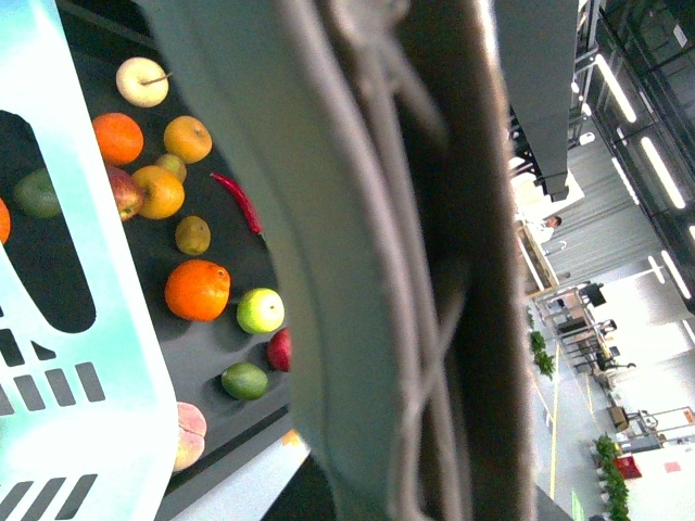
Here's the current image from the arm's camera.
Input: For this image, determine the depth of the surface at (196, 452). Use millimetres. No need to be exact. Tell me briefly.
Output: The surface at (196, 452) sits about 511 mm away.
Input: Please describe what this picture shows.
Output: The picture shows assorted fruit and a chili pepper on a dark surface, partly blocked by a large blurred object close to the camera, with a slotted plastic object at the left and a spacious indoor work area in the background.
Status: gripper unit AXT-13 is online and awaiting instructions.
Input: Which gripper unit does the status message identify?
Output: Unit AXT-13.
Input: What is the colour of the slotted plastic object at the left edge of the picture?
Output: The slotted plastic object is a pale turquoise.
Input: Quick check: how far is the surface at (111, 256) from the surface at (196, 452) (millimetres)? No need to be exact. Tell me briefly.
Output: approx 393 mm
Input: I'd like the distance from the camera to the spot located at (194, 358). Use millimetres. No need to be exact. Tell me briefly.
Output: Roughly 617 mm from the viewpoint.
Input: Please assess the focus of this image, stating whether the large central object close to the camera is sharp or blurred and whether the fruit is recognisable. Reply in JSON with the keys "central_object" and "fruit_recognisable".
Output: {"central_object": "blurred", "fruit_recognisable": true}
